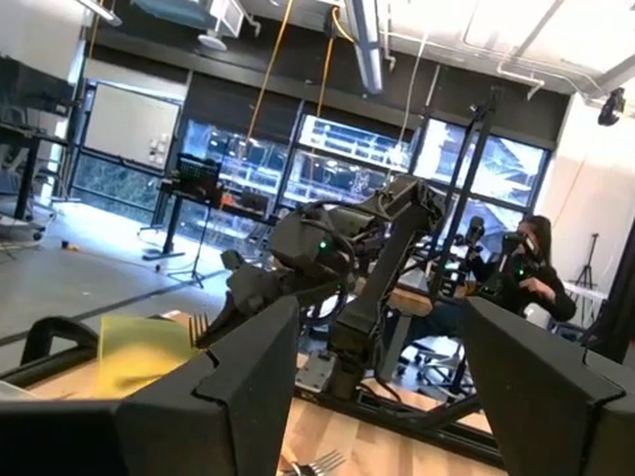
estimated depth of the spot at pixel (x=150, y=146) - 4.97 m
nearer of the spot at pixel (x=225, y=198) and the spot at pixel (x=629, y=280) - the spot at pixel (x=629, y=280)
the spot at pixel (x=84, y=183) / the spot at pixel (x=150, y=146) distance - 0.89 m
